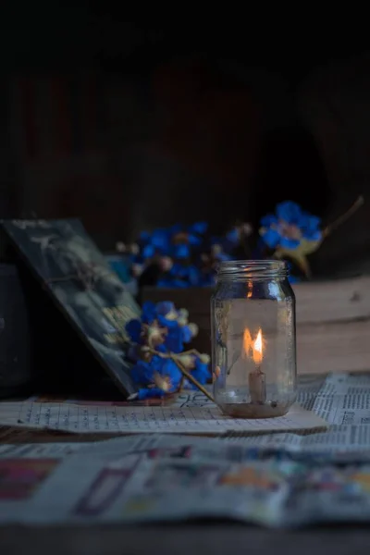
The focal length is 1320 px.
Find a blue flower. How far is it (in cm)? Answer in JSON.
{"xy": [289, 227], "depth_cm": 123.0}
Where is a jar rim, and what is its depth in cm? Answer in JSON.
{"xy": [252, 268], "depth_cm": 102.0}
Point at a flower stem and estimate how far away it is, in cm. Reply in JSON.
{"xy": [182, 370], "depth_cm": 105.2}
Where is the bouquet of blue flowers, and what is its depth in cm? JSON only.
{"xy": [237, 243], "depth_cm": 128.9}
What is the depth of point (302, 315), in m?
1.180
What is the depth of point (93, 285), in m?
1.154
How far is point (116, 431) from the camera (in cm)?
95.2
